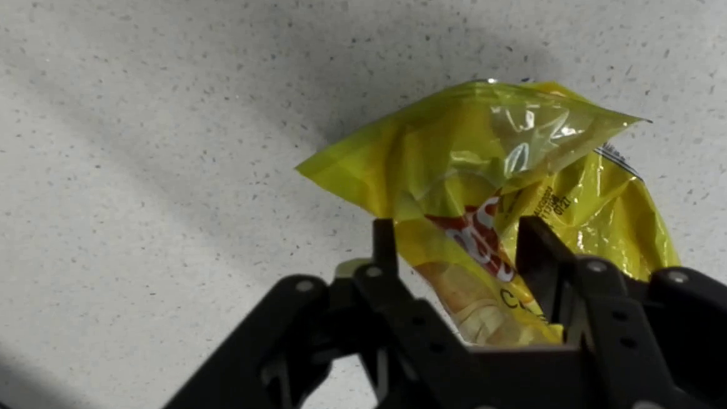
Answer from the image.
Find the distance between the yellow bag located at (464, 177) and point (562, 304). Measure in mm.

57 mm.

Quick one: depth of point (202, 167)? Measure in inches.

9.3 in.

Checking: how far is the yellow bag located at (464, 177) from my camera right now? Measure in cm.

16.9 cm.

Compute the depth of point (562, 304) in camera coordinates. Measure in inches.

5.2 in.

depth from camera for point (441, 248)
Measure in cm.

18.8 cm.

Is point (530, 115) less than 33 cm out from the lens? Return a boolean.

True

